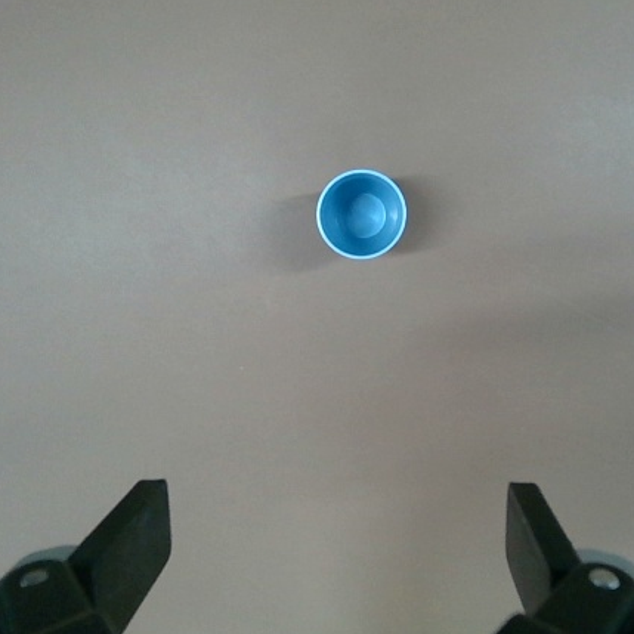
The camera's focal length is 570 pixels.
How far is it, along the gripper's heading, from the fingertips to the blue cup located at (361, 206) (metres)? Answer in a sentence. The remaining forward travel before the fingers are even with the blue cup located at (361, 206) is 0.433 m.
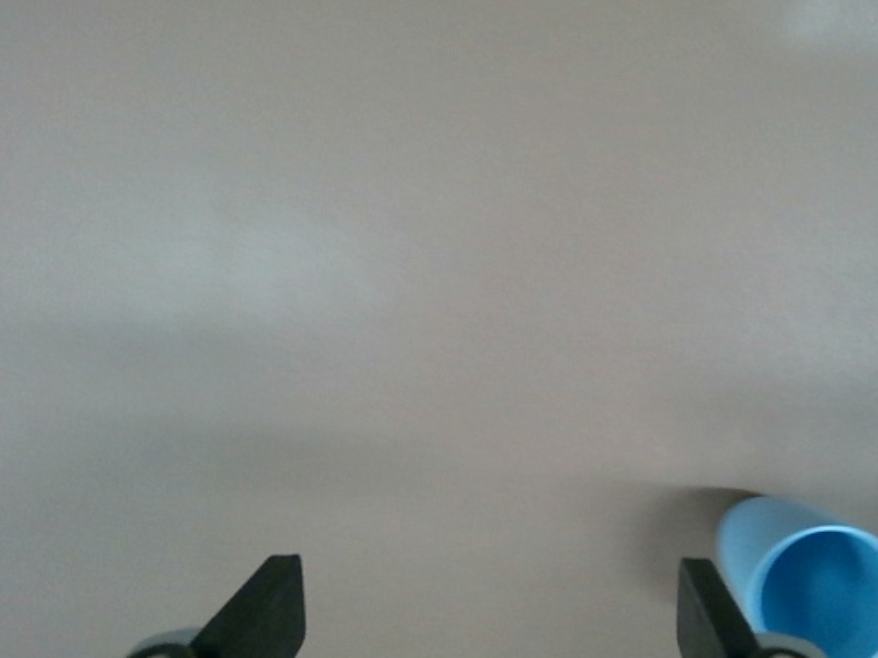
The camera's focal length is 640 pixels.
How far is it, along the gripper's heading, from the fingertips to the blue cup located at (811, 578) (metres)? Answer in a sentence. The remaining forward travel before the fingers are even with the blue cup located at (811, 578) is 0.202 m.
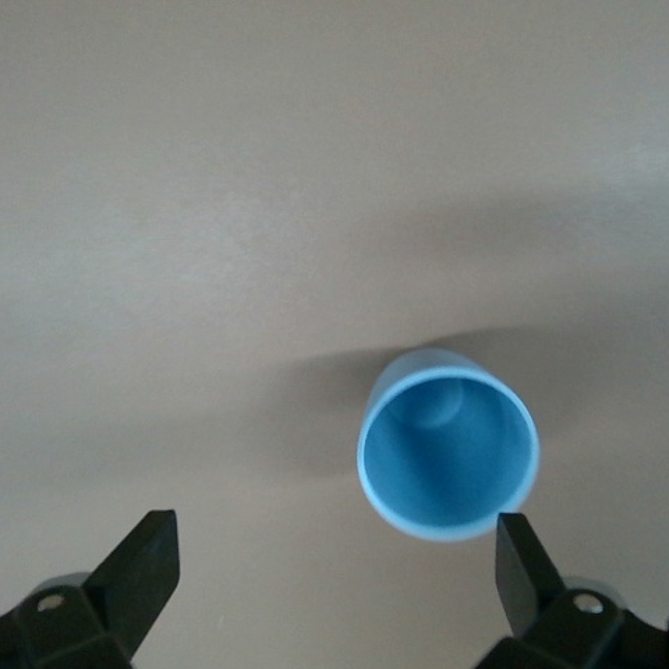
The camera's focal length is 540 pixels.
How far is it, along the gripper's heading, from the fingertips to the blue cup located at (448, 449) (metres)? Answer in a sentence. The remaining forward travel before the fingers are even with the blue cup located at (448, 449) is 0.142 m.
